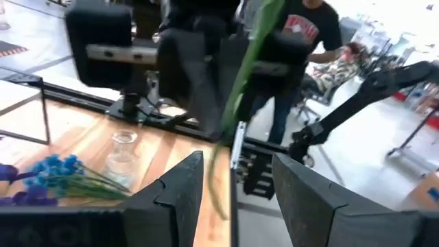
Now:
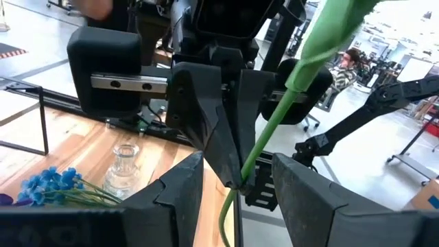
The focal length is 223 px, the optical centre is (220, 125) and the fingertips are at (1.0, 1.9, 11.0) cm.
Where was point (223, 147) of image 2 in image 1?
[206, 104]
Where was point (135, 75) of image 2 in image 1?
[127, 46]
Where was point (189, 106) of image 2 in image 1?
[176, 73]
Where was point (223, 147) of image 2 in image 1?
[206, 104]
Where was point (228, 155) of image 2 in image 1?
[210, 110]
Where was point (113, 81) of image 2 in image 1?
[106, 51]
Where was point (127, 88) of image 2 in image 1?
[120, 57]
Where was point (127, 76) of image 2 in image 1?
[119, 46]
